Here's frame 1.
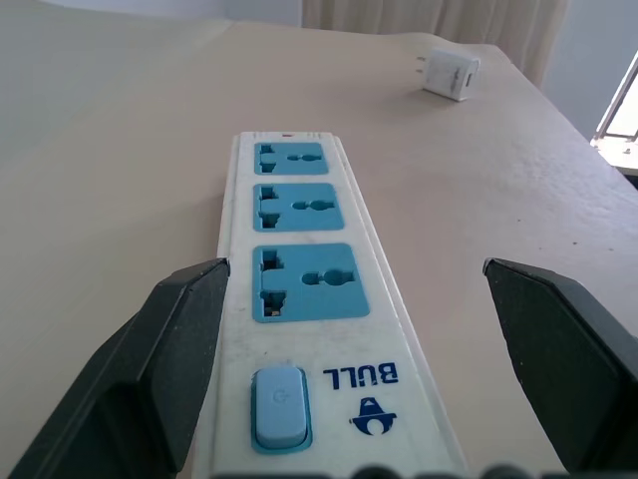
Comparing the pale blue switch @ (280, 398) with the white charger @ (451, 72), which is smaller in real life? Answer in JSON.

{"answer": "pale blue switch"}

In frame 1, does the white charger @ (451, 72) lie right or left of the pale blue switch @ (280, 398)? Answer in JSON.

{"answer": "right"}

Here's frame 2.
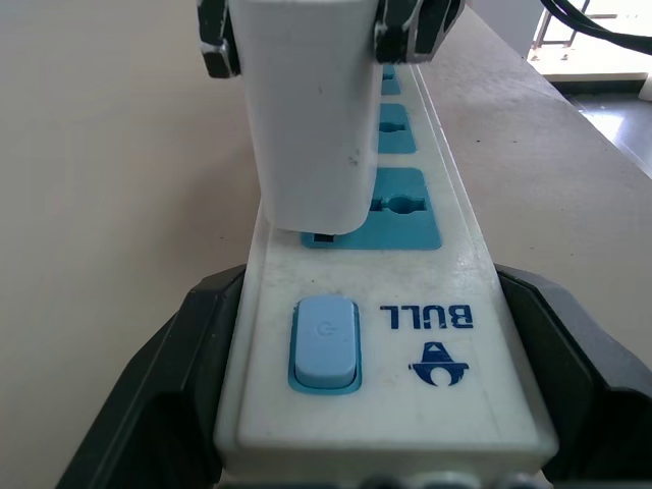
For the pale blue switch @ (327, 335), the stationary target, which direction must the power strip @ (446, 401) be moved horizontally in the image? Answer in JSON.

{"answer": "left"}

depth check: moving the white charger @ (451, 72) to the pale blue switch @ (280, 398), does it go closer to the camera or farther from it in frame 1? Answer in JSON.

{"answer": "closer"}

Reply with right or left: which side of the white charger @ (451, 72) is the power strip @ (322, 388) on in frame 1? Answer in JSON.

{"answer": "left"}

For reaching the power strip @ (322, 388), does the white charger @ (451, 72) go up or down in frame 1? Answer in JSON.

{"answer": "down"}

